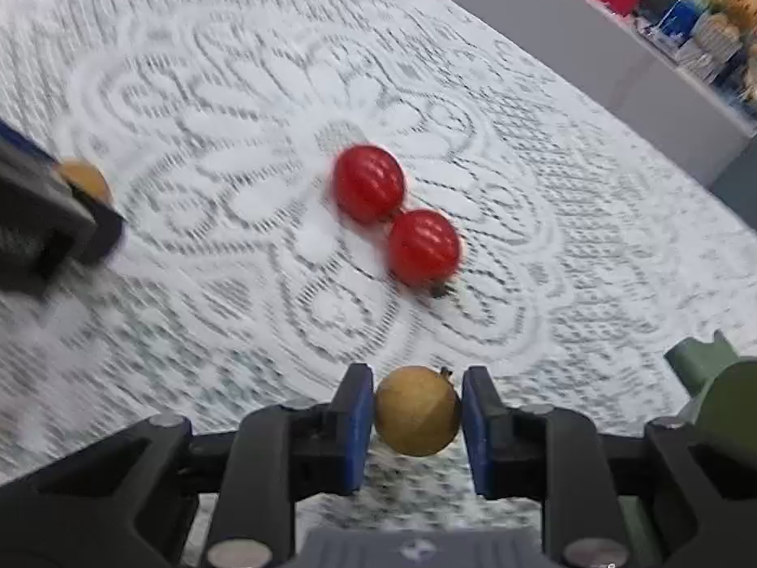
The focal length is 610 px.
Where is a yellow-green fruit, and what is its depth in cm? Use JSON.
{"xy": [417, 406], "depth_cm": 14.1}
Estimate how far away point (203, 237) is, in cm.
20.8
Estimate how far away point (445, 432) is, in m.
0.142
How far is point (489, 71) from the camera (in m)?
0.446
